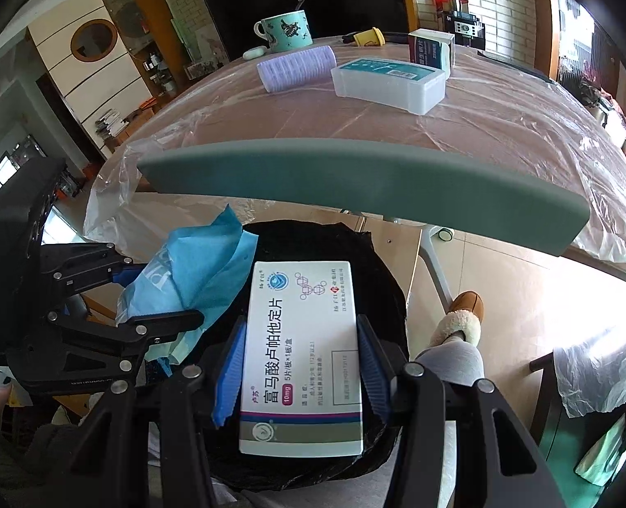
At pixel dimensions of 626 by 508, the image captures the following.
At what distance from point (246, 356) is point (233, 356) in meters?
0.015

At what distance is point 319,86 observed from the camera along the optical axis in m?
0.201

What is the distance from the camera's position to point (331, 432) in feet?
0.265

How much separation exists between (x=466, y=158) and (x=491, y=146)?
6.1 centimetres

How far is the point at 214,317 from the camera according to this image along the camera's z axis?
0.164m

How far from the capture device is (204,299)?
0.502 feet

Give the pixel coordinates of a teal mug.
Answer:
(284, 29)

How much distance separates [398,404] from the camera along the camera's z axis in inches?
2.48

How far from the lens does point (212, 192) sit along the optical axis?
16.2cm

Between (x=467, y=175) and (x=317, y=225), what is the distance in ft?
0.508

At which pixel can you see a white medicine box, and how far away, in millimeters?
(303,347), 104 millimeters

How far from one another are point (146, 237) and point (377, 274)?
354mm

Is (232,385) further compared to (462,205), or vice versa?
(462,205)

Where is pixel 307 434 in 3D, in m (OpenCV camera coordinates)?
(-0.002, 0.071, 0.081)

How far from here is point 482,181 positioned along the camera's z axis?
8.6cm

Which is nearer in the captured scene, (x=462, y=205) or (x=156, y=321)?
(x=462, y=205)

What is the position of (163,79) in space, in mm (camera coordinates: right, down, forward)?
(-1487, -1802, 1769)

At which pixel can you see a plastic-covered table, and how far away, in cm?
(274, 122), 17.2 cm

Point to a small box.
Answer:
[430,48]

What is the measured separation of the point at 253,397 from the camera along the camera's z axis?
90 mm

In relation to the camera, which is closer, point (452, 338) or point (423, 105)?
point (423, 105)

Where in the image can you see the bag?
[191,269]
